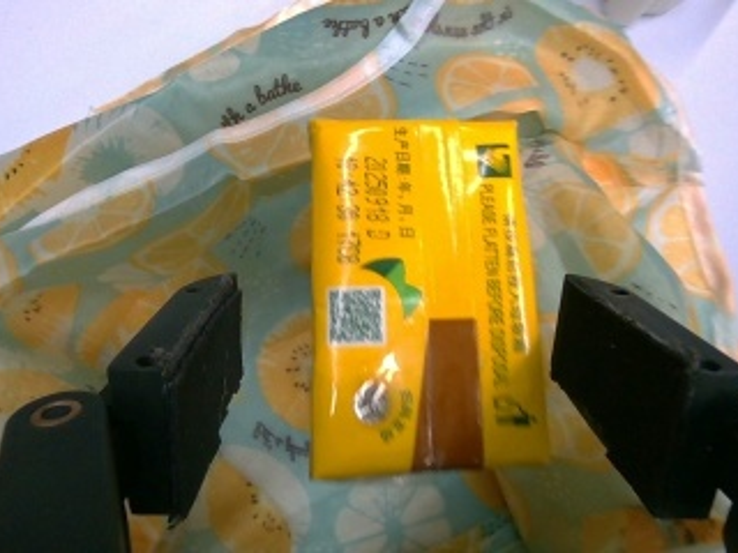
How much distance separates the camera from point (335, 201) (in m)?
0.087

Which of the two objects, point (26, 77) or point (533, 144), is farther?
point (26, 77)

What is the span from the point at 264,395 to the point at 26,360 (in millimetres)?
76

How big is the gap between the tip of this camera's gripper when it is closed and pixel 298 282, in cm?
8.3

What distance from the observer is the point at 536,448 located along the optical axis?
0.083 m

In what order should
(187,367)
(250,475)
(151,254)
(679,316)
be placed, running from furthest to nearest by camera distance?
(250,475)
(151,254)
(679,316)
(187,367)

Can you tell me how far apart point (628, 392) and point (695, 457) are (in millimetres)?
12

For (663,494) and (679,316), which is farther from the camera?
(679,316)

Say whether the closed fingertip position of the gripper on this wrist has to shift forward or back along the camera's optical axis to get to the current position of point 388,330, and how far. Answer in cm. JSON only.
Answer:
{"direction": "back", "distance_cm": 3.0}

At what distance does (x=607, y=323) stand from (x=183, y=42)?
8.04 inches

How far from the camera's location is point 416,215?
88 millimetres

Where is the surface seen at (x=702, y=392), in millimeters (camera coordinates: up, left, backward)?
(-15, -44, -67)

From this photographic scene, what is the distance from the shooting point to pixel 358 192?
0.288ft

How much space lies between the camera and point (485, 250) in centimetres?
8.8

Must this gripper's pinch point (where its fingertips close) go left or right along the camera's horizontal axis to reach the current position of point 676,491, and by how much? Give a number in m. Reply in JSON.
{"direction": "right", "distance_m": 0.037}

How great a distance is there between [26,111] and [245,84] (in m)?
0.120

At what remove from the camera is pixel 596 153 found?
0.184 meters

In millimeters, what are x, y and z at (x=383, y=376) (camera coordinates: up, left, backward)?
(-16, -2, -82)

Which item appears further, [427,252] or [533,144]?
[533,144]

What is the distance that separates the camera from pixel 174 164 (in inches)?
5.21

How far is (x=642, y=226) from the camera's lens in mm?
181

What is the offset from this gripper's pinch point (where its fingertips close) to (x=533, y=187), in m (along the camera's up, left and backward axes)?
(0.035, -0.044, -0.040)

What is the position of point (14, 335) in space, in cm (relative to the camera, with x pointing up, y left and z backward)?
(-1.8, 11.0, -15.1)

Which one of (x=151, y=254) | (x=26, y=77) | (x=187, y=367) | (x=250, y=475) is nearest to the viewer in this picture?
(x=187, y=367)

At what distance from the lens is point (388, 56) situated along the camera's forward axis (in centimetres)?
14.2

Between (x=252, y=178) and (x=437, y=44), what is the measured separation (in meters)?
0.067

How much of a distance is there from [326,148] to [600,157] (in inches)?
5.29
